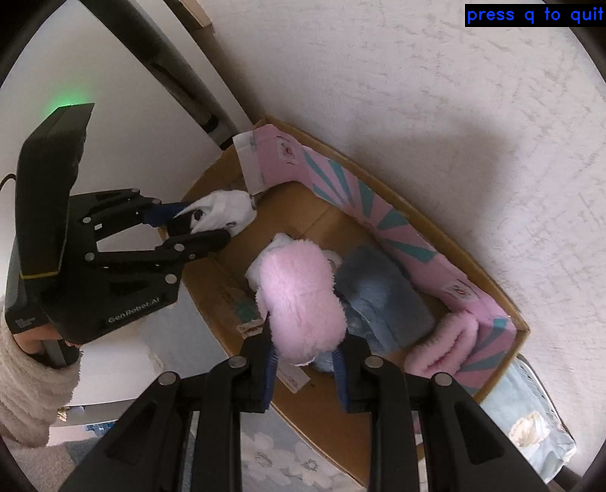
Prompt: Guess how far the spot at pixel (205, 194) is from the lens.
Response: About 24.9cm from the camera.

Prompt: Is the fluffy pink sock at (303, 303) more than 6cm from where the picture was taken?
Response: yes

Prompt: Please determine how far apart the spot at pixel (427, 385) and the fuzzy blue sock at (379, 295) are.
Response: It comes to 12.9cm.

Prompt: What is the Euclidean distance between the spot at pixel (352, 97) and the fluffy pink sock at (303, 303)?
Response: About 13.6cm.

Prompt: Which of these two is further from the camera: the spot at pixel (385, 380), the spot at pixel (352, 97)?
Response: The spot at pixel (352, 97) is further away.

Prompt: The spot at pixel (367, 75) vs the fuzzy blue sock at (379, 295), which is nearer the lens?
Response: The spot at pixel (367, 75) is nearer the lens.

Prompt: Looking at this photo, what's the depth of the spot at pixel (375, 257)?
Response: It's about 20.2cm away.

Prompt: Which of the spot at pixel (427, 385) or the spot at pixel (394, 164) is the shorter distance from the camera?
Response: The spot at pixel (427, 385) is closest.

